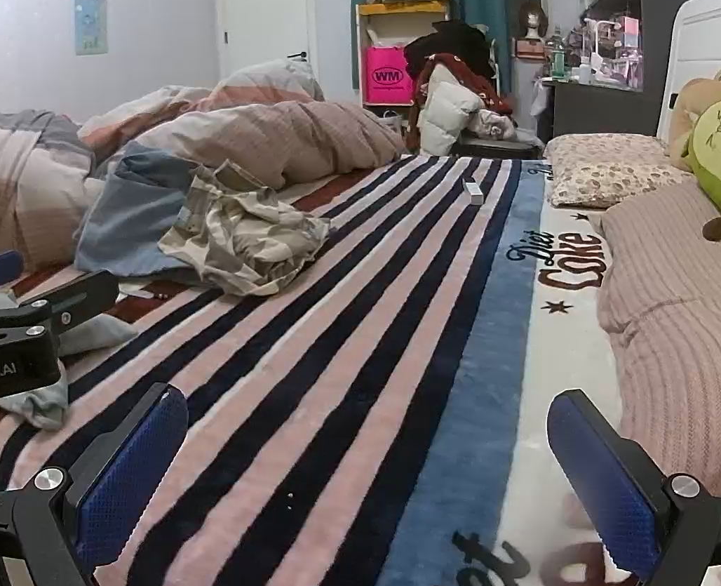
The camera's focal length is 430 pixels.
Need depth of point (x=421, y=92) from the camera. Answer in centimetres. Digits only.
Answer:
205.6
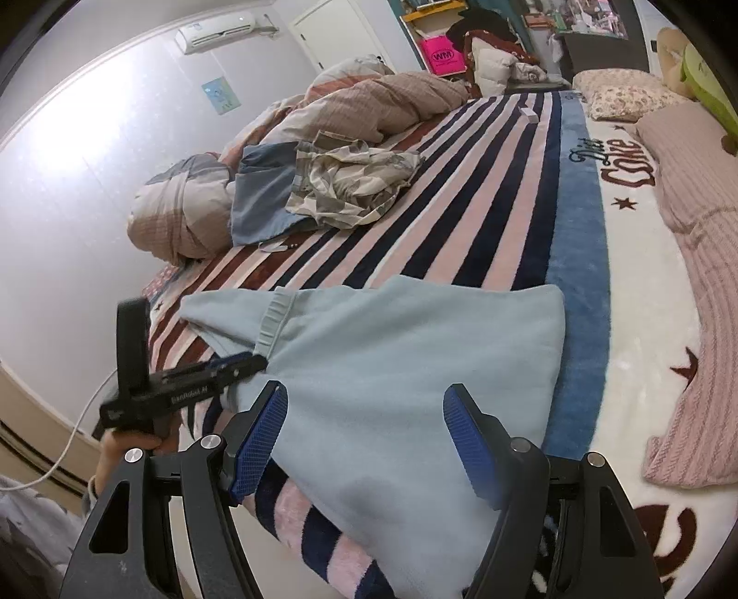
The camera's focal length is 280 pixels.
Need depth of point (x=296, y=215) from the camera. Answer in centimetres. Digits only.
Answer:
51.5
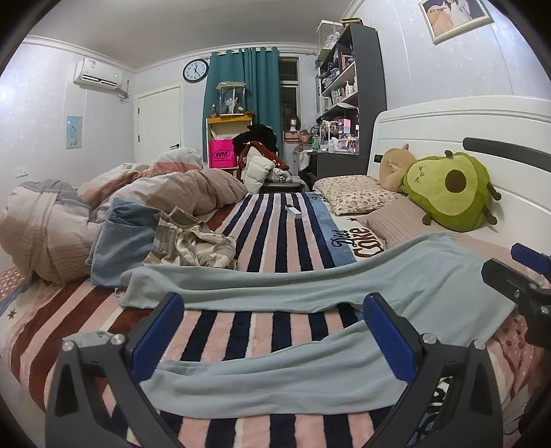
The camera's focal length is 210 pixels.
Need depth of point (x=260, y=171) from the camera. Answer in centimetres. Digits only.
Answer:
197.6
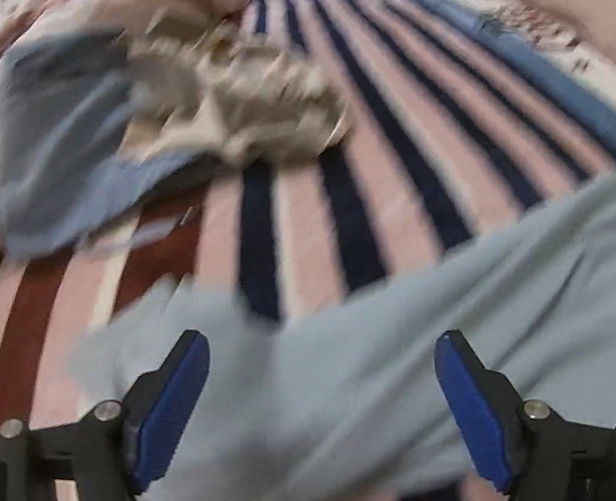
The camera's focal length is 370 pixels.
Need depth of point (x=127, y=125) from the camera. Answer in centimetres. Digits only.
Answer:
33.3
